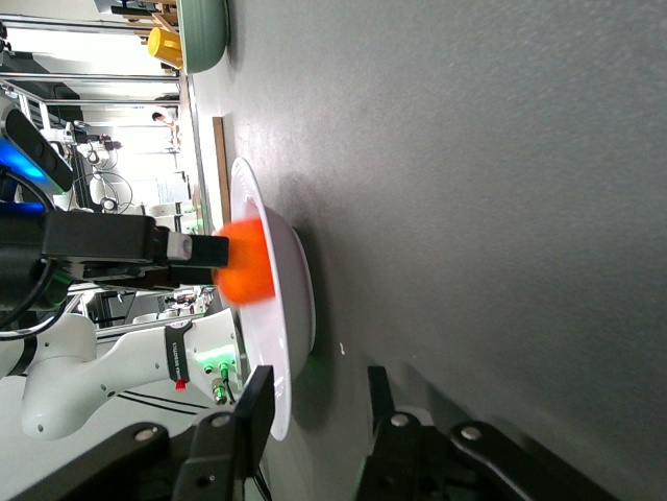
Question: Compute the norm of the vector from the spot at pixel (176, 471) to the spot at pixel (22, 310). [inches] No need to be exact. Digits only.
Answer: 9

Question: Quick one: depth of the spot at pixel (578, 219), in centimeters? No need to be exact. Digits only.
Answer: 8

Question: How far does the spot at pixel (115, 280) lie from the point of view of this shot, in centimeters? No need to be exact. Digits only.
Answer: 32

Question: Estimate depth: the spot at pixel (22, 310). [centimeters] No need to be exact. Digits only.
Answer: 27

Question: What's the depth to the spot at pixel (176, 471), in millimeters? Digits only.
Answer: 103

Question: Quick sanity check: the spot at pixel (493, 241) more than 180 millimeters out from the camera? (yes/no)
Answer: No

